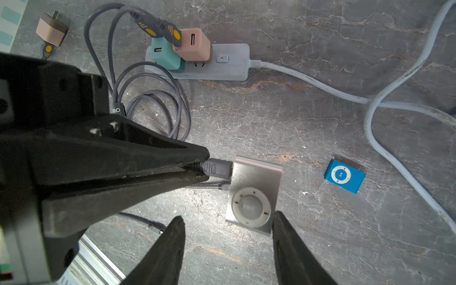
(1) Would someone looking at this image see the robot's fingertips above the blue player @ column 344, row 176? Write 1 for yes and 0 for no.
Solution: 0
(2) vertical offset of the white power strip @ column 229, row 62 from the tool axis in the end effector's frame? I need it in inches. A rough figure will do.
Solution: 3 inches up
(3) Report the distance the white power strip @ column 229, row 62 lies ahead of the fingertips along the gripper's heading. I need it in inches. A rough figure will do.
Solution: 8 inches
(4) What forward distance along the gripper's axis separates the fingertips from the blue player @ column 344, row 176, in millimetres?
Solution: 106 millimetres
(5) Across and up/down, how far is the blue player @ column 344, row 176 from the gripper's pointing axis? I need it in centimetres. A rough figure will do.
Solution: 16 centimetres right, 5 centimetres down
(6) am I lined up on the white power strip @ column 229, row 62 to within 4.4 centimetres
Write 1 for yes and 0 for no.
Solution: 0
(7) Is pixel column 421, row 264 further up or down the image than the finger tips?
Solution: down
